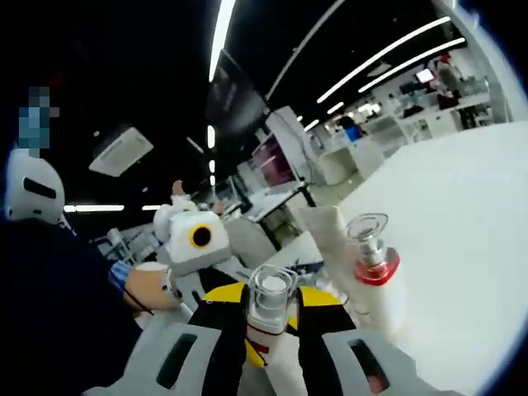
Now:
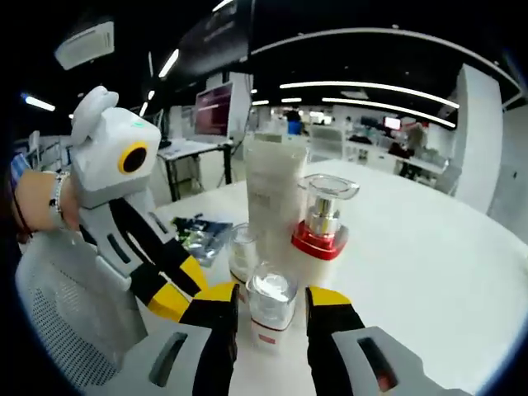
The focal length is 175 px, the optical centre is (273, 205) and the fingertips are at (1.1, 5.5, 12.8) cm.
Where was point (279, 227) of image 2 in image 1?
[345, 266]
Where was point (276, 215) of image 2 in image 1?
[340, 259]
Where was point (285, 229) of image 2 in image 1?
[349, 267]
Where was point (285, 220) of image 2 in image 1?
[346, 262]
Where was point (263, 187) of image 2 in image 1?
[323, 240]
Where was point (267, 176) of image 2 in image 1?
[322, 231]
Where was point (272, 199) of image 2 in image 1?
[333, 247]
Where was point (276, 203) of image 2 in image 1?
[337, 249]
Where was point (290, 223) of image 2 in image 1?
[351, 262]
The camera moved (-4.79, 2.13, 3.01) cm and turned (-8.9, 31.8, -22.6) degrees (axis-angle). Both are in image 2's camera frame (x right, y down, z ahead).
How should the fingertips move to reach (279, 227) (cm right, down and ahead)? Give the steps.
Match in image 1: (345, 266)
Lens distortion: too large to triangulate
Depth ≈ 13.9 cm
Right of the camera = (x − centre x) × depth ÷ focal length = (279 − 273) × 13.9 ÷ 175 = 0.5 cm
Down from the camera = (y − centre y) × depth ÷ focal length = (227 − 205) × 13.9 ÷ 175 = 1.7 cm
Offset = (right, down, depth) − fingertips = (0.5, 1.7, 13.9) − (1.1, 5.5, 12.8) = (-0.6, -3.8, 1.1) cm
Between the fingers? no
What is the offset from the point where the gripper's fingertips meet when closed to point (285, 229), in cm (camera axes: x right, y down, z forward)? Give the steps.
Match in image 1: (349, 267)
Lens distortion: too large to triangulate
Depth ≈ 13.8 cm
Right of the camera = (x − centre x) × depth ÷ focal length = (285 − 273) × 13.8 ÷ 175 = 0.9 cm
Down from the camera = (y − centre y) × depth ÷ focal length = (229 − 205) × 13.8 ÷ 175 = 1.9 cm
Offset = (right, down, depth) − fingertips = (0.9, 1.9, 13.8) − (1.1, 5.5, 12.8) = (-0.2, -3.6, 1.0) cm
Between the fingers? no
